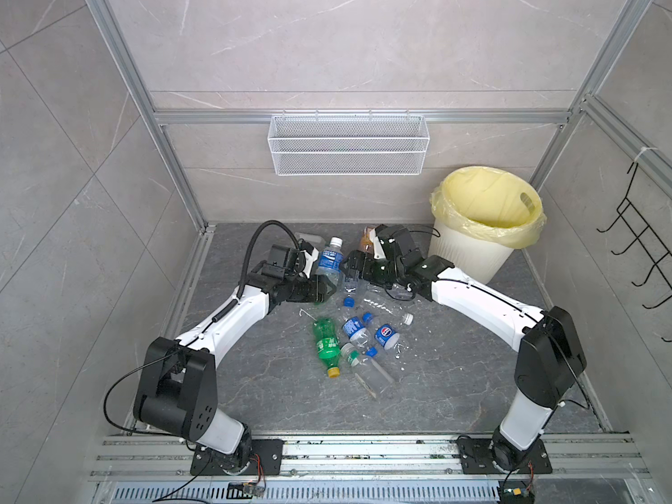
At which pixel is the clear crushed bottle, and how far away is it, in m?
(386, 308), 0.947 m
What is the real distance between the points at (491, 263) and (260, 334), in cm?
69.4
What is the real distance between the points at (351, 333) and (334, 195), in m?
0.514
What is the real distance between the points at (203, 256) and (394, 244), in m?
0.783
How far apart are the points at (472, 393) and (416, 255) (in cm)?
43.4
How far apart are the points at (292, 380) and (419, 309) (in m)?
0.425
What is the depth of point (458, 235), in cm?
86.6
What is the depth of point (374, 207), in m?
1.208
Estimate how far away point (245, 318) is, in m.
0.562
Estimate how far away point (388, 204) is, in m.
1.203
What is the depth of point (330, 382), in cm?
86.2
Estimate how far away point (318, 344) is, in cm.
87.9
